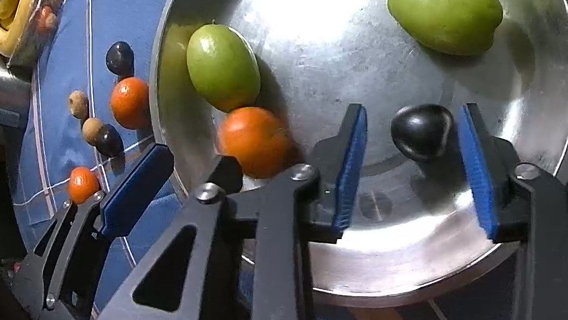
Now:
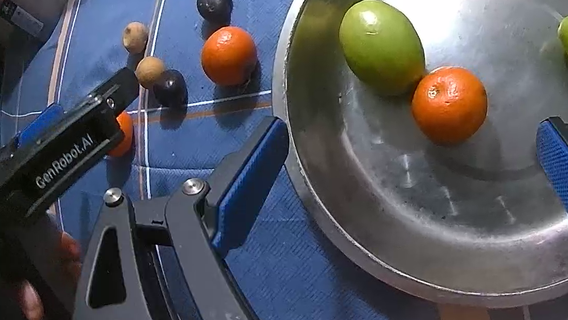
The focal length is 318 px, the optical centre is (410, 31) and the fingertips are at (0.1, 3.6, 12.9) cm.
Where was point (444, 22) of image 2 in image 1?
[287, 23]
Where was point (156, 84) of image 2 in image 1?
[96, 141]
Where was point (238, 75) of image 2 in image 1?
[142, 118]
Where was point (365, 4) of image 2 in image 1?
[200, 32]
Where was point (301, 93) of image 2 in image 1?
[176, 123]
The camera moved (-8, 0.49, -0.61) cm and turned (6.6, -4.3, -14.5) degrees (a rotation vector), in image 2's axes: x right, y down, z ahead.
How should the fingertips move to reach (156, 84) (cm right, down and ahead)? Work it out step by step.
Same point in image 1: (96, 141)
Lens distortion: too large to triangulate
Depth by eye: about 16.4 cm
Right of the camera: about -17.4 cm
Down from the camera: about 3.7 cm
Offset = (right, down, depth) - fingertips = (-17.4, 3.7, 16.4) - (0.1, 3.6, 12.9) = (-17.5, 0.1, 3.5) cm
Is that point where the fingertips would close? no
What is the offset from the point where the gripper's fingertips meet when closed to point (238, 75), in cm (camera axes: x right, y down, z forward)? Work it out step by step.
Same point in image 1: (142, 118)
Lens distortion: too large to triangulate
Depth by eye: about 16.6 cm
Right of the camera: about -10.1 cm
Down from the camera: about 2.6 cm
Offset = (right, down, depth) - fingertips = (-10.1, 2.6, 16.6) - (0.1, 3.6, 12.9) = (-10.2, -1.0, 3.7) cm
Is that point where the fingertips would close? no
